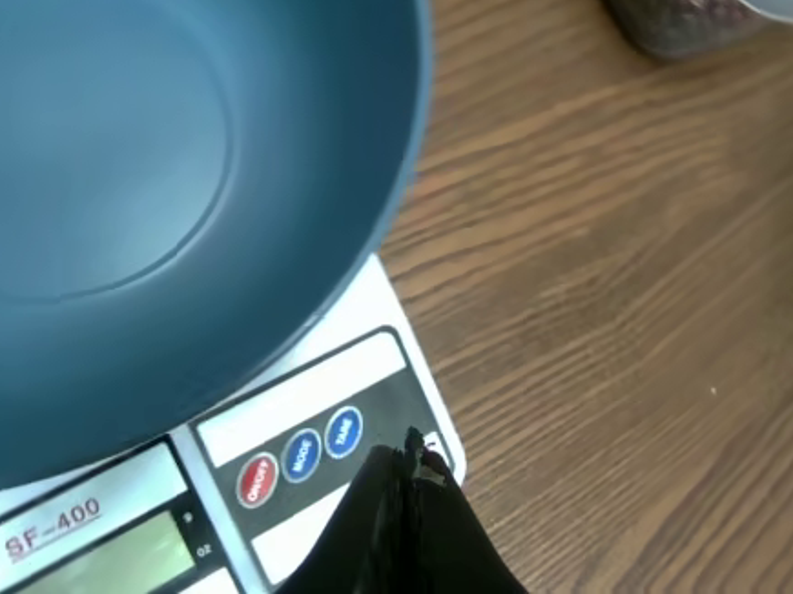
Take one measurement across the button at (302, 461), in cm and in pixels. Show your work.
Real size ≈ 1.5 cm
Edge pixels: (302, 430), (302, 480)
Size in pixels = 480 - 430 = 50 px
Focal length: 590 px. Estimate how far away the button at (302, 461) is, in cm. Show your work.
Distance from the camera = focal length * real size / size in pixels = 590 * 1.5 / 50 = 17.7 cm
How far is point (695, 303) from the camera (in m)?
0.263
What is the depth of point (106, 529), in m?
0.159
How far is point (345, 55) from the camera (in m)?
0.145
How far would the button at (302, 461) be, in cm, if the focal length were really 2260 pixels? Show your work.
Distance from the camera = focal length * real size / size in pixels = 2260 * 1.5 / 50 = 67.8 cm
